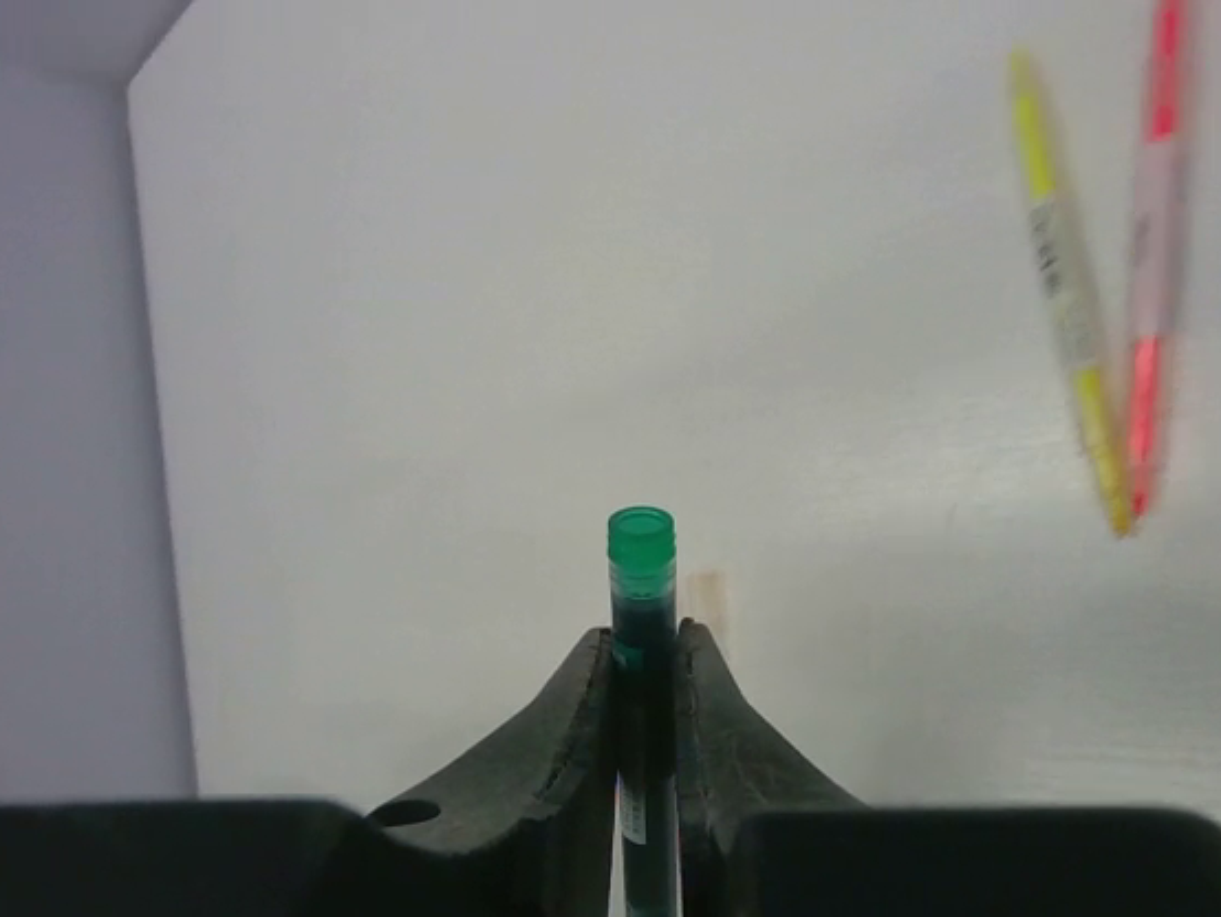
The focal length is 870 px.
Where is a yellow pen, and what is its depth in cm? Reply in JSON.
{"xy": [1076, 314], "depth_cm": 22.9}
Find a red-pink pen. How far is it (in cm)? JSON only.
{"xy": [1158, 166], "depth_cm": 21.3}
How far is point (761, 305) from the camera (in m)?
0.30
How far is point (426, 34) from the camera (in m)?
0.42
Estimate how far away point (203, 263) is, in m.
0.60
